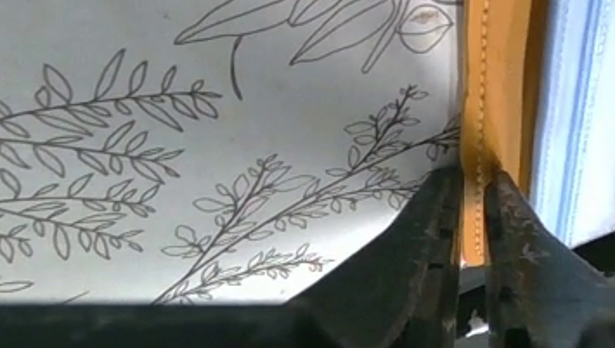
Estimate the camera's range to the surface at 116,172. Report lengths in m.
0.121 m
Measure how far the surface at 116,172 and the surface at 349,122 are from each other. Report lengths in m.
0.036 m
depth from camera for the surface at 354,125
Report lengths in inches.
5.1 in
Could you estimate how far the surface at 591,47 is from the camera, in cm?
11.3 cm
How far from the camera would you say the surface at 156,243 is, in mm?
137 mm
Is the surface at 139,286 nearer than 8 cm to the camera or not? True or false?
false
